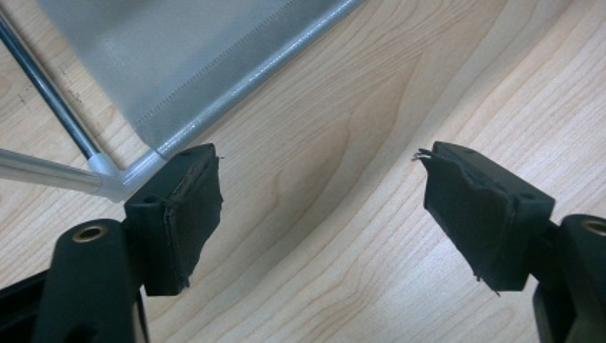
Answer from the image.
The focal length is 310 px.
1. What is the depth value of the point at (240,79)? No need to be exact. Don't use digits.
Seven inches.
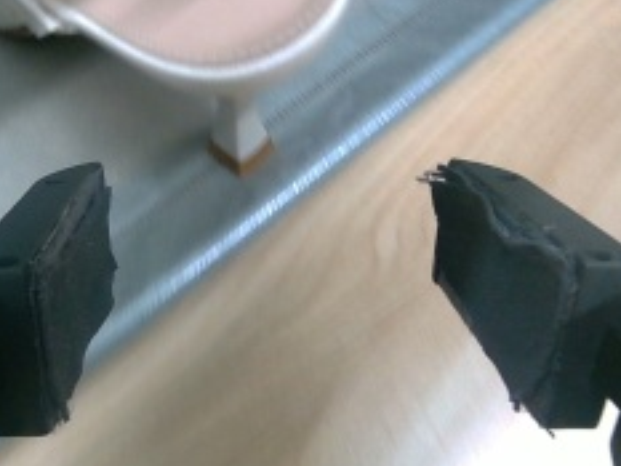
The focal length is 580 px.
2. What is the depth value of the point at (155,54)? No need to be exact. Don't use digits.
Five inches.
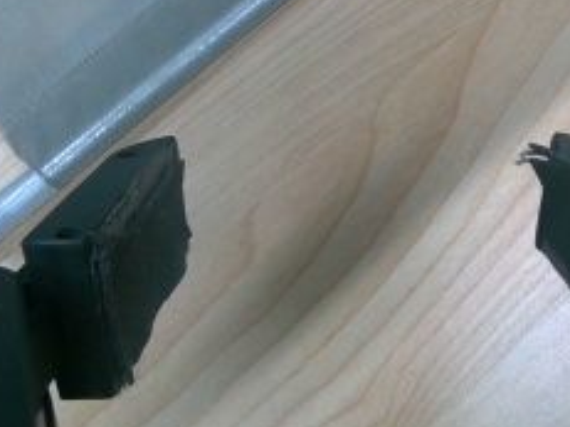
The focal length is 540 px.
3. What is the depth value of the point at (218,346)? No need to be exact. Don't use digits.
Seven inches.
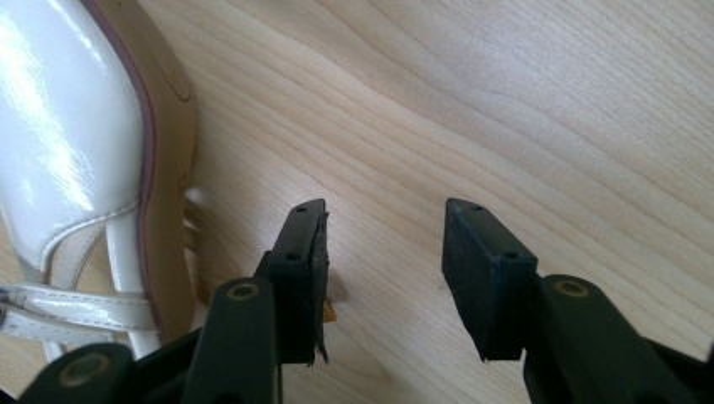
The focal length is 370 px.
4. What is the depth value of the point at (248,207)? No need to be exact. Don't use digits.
Six inches.
